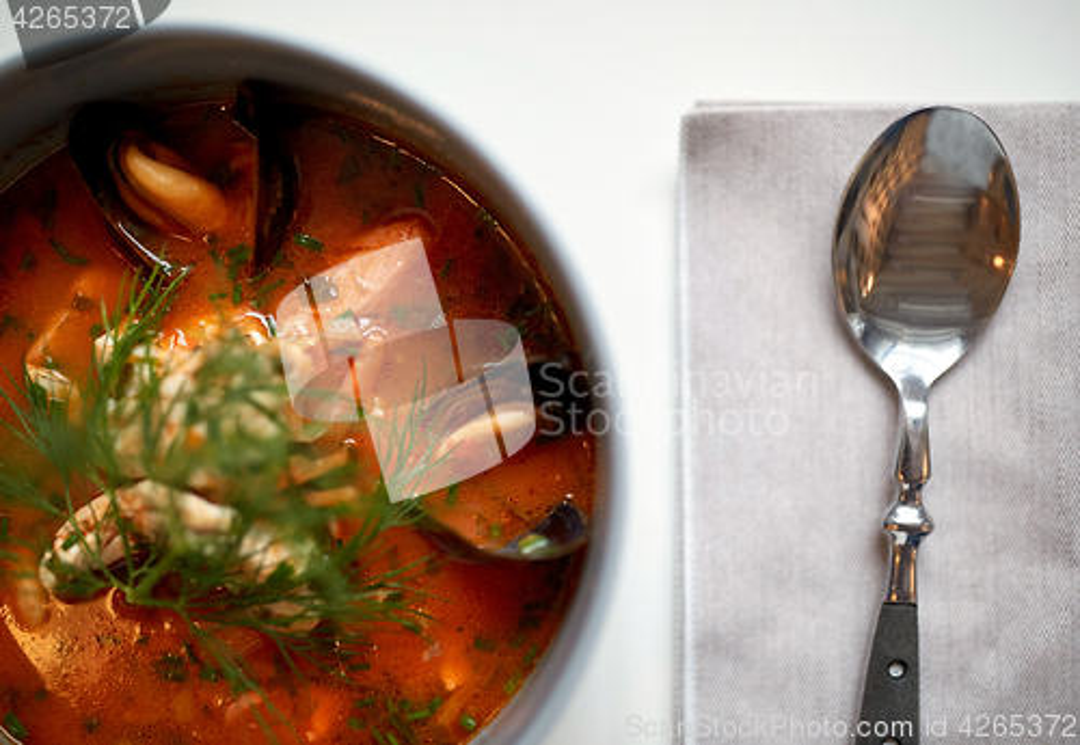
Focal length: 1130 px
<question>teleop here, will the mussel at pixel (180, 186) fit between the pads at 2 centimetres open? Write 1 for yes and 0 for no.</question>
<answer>0</answer>
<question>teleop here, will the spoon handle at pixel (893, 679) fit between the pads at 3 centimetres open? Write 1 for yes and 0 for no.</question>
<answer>1</answer>
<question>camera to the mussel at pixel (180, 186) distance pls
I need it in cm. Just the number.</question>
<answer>25.9</answer>
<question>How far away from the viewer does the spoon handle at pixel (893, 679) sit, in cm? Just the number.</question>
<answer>28.1</answer>
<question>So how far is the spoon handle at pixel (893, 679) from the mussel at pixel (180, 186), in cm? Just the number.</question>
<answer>20.9</answer>
